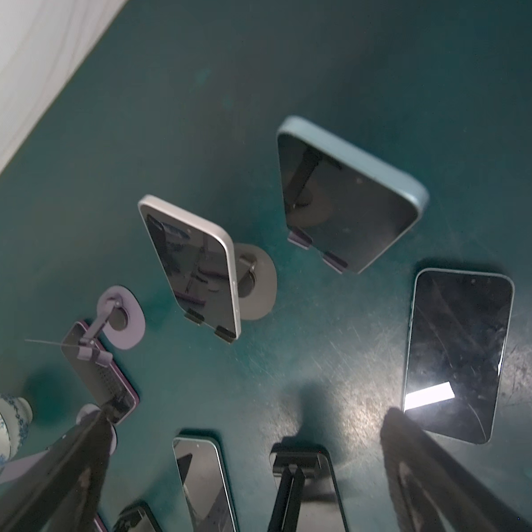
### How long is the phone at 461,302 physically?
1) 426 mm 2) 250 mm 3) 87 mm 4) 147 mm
4)

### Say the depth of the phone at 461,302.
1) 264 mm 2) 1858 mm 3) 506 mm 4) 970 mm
1)

